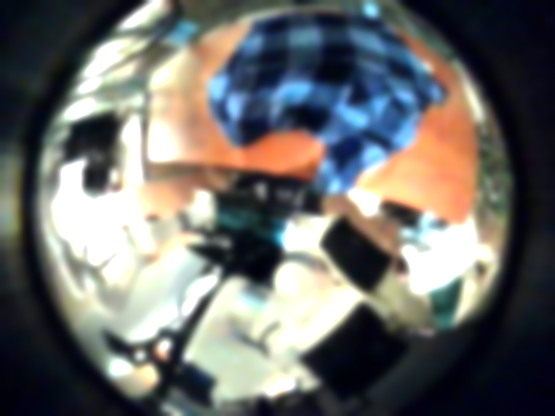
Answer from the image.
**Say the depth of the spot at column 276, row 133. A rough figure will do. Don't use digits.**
three hundred five millimetres

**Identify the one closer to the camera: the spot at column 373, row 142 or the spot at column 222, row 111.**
the spot at column 373, row 142

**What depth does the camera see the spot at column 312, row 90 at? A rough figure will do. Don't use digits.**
two hundred thirty millimetres

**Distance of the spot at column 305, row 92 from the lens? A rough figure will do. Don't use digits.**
two hundred thirty-seven millimetres

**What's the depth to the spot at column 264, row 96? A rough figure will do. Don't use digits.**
two hundred seventy-two millimetres

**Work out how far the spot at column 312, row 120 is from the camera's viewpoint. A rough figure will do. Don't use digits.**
two hundred fifty millimetres

